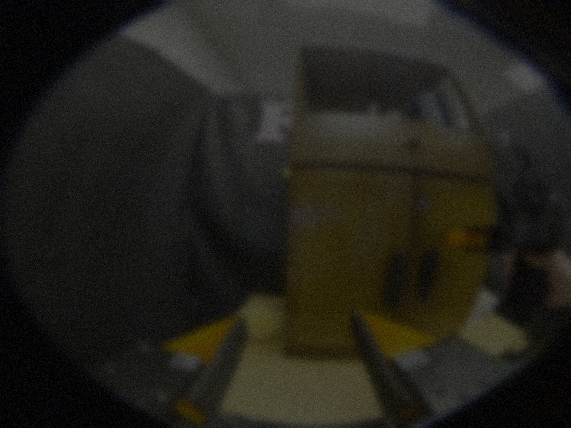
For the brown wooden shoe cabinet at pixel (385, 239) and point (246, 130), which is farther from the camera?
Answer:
point (246, 130)
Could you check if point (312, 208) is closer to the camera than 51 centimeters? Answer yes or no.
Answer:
Yes.
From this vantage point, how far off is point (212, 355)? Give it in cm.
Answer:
8
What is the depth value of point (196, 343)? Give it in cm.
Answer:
8
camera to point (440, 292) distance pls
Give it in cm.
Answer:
28
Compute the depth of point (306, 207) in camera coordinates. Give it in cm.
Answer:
33
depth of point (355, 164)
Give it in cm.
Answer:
31
